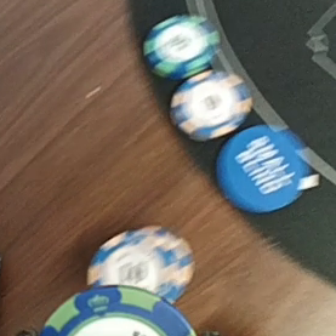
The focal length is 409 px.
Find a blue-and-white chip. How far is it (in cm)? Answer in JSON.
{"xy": [140, 263], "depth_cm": 18.9}
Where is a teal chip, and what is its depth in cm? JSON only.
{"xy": [182, 45], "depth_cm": 24.7}
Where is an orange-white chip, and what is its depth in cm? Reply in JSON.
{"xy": [210, 102], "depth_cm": 23.1}
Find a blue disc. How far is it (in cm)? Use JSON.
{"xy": [267, 169], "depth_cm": 21.5}
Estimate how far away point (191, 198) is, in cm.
22.5
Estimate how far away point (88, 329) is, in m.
0.09
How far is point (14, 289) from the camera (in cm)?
22.8
